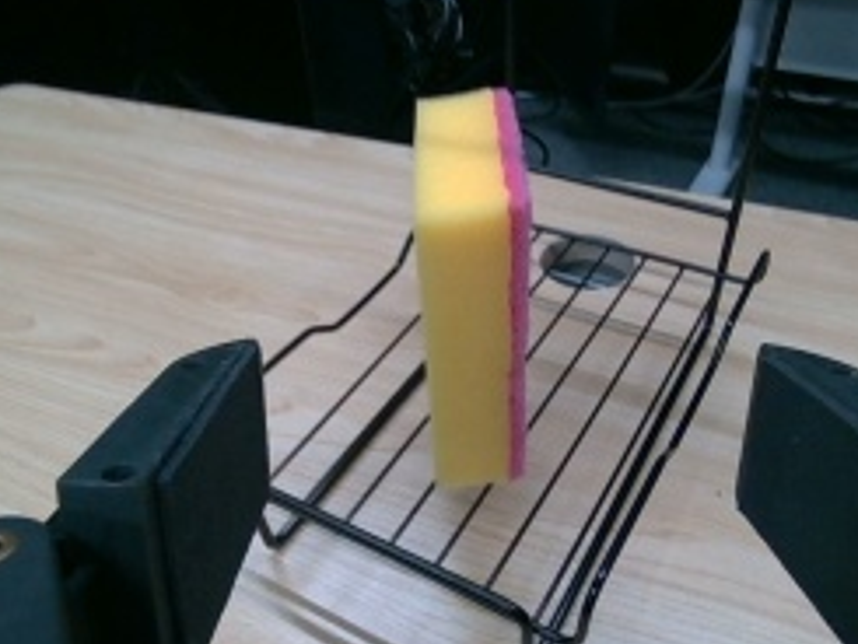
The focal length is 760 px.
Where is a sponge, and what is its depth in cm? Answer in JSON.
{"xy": [474, 201], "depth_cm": 19.0}
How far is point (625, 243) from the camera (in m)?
0.417
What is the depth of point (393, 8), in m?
1.636
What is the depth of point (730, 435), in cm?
31.3
